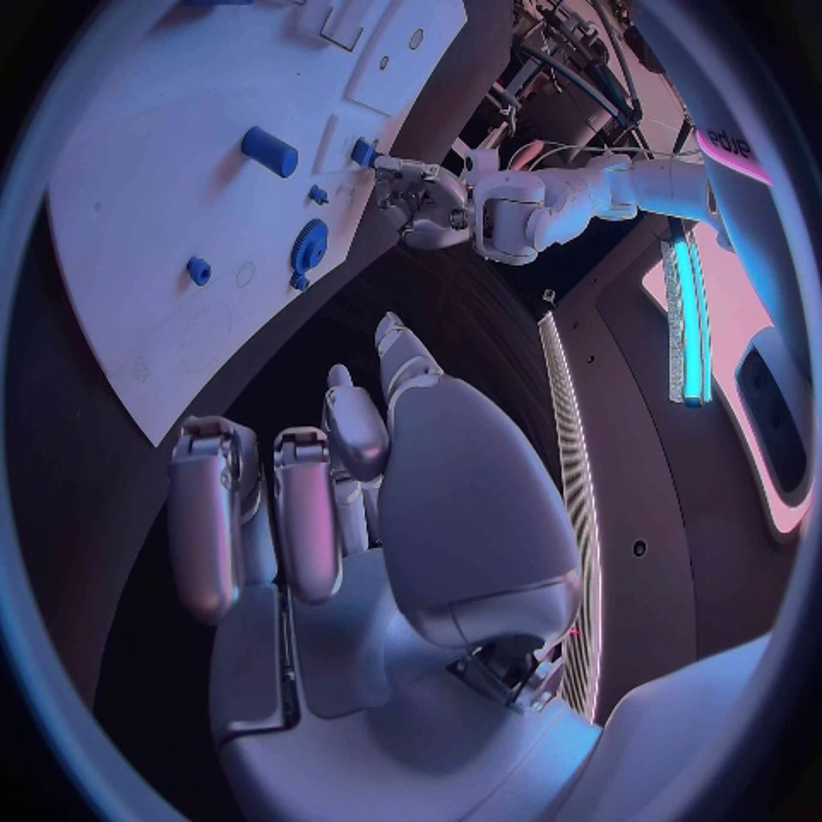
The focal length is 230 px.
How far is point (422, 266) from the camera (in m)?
1.404
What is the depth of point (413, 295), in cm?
119.8
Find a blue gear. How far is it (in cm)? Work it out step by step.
Position in the image: (312, 244)
Edges: (291, 285), (323, 221)
Apparent span = sqrt((323 - 291)**2 + (285 - 221)**2) = 72 px
True span ~ 7.8 cm
Distance = focal length * true span / apparent span = 230 * 7.8 / 72 = 24.9 cm
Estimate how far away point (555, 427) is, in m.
1.615
